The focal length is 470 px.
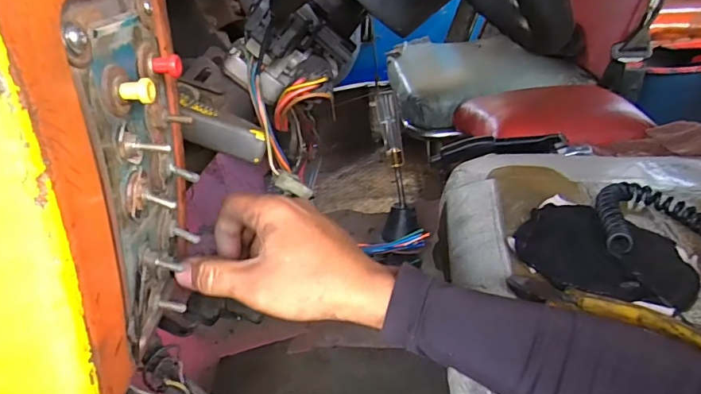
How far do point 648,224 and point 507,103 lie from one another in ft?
1.718

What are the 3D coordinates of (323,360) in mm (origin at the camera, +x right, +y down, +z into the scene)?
(-47, 295, 848)

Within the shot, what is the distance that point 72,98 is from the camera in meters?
0.204

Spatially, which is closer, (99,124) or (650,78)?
(99,124)

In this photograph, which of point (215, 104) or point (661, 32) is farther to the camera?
point (661, 32)

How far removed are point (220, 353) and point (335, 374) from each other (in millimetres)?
228

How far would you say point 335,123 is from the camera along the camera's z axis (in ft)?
5.846

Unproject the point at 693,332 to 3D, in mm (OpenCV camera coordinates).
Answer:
(257, 102, 344)

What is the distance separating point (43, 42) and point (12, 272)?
96mm

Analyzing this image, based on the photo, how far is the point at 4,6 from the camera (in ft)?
0.534

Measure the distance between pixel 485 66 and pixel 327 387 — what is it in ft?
3.218

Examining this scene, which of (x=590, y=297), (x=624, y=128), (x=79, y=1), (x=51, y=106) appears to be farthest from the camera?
(x=624, y=128)

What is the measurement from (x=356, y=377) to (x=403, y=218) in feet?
1.112

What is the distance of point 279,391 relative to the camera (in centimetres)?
80.2

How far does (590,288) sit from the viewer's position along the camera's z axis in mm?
410

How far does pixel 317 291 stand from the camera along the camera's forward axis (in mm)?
292

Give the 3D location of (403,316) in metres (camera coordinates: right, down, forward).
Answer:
(0.033, 0.074, 0.291)

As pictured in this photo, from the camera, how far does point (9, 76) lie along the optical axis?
167 millimetres

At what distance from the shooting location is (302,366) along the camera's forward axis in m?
0.837

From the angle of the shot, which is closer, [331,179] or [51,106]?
[51,106]

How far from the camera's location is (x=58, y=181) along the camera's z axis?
193mm

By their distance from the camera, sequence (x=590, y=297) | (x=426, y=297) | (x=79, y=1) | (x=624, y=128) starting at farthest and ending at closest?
(x=624, y=128), (x=590, y=297), (x=426, y=297), (x=79, y=1)

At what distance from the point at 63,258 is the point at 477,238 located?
0.423 meters
